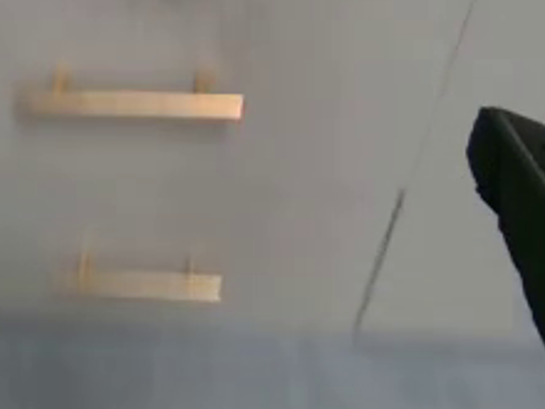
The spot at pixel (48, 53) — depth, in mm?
About 484mm.
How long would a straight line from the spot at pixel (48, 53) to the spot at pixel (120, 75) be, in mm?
About 48mm.
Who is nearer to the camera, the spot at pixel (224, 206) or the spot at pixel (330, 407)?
The spot at pixel (224, 206).
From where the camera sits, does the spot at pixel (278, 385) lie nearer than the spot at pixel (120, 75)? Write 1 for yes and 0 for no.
0
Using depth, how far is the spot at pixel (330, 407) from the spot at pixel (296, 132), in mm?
About 365mm.
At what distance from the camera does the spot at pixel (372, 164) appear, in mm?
About 591mm.
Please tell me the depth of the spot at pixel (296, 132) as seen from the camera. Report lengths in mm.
About 556mm.
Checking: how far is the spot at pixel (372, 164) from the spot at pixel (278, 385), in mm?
About 323mm.
